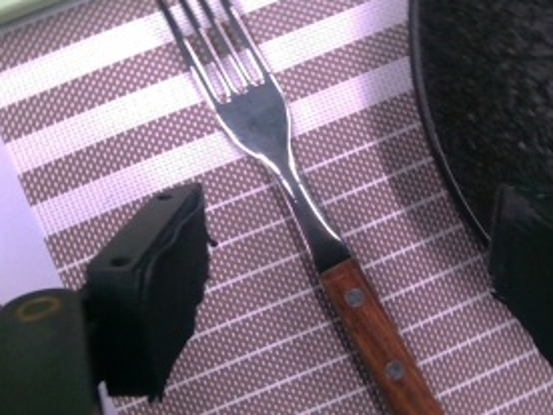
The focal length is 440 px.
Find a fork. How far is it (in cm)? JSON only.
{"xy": [231, 73], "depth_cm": 14.8}
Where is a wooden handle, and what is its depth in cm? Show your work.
Pixel: (371, 329)
Endpoints: (363, 358), (400, 338)
Size in pixels = √((400 - 363)² + (358 - 338)²) = 42 px
True size ≈ 1.4 cm
Depth = focal length × true size / size in pixels = 440 × 1.4 / 42 = 14.7 cm
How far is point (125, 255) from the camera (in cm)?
6.9
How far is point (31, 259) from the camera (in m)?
0.146
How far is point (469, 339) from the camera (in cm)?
14.9
